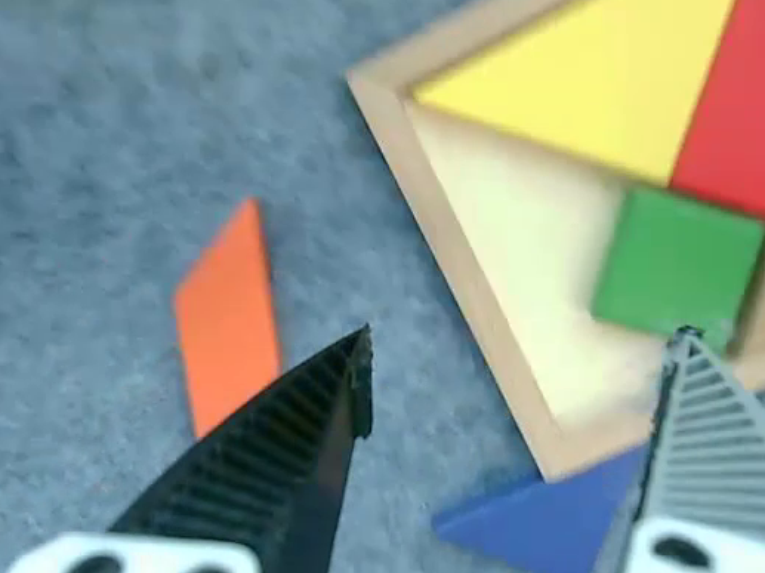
Prompt: If motion from the blue triangle at pixel 542,527's position to the green square at pixel 681,258's position continued one more equal step, would it end up to the left or right of the green square at pixel 681,258?
Response: Right.

Prompt: Reading the photo row by row from the bottom, which of the green square at pixel 681,258 or the blue triangle at pixel 542,527 would you reach first?
Response: The blue triangle.

Prompt: Does the blue triangle at pixel 542,527 lie within pixel columns width / 2 to width?
Response: Yes.

